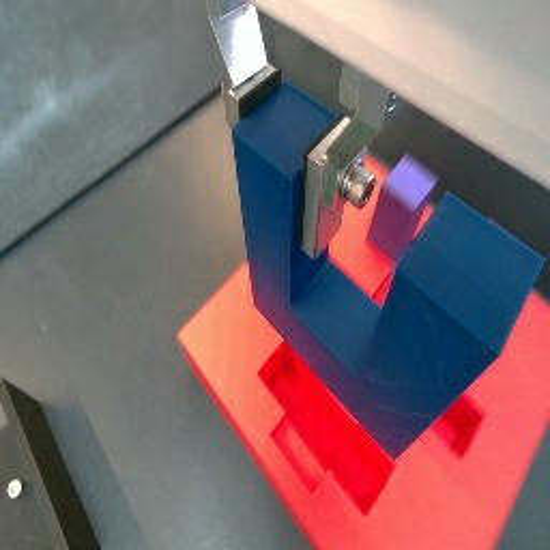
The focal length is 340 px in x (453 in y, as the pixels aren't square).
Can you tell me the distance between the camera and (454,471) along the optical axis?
0.23 metres

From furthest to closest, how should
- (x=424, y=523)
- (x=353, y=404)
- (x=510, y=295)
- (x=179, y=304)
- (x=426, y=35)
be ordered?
(x=179, y=304) > (x=424, y=523) > (x=353, y=404) > (x=510, y=295) > (x=426, y=35)

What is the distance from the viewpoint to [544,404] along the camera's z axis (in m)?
0.24

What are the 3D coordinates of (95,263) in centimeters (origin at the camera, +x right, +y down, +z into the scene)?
(-18.9, -0.9, 36.4)

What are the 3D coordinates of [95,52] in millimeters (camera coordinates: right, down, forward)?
(-209, -201, 400)

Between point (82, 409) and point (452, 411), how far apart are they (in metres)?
0.32

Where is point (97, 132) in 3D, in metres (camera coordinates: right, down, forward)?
(-0.208, -0.130, 0.405)

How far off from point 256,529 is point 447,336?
0.731ft

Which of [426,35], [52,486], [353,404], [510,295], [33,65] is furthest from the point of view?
[33,65]

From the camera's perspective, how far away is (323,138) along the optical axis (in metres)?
0.12

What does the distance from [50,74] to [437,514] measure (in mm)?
491

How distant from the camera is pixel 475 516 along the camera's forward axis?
0.703ft

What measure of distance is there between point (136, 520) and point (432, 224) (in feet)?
0.91

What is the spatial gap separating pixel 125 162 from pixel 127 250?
0.346ft

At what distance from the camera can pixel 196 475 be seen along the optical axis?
278 mm

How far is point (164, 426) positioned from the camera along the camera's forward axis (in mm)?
294

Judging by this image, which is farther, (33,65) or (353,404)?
(33,65)

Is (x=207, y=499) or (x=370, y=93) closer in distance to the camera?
(x=370, y=93)

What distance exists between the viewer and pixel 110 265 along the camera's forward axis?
363 millimetres

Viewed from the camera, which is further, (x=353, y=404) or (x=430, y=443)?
(x=430, y=443)

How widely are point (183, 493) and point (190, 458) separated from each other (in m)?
0.02

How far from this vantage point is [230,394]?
0.822ft

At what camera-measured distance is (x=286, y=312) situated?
18.3cm
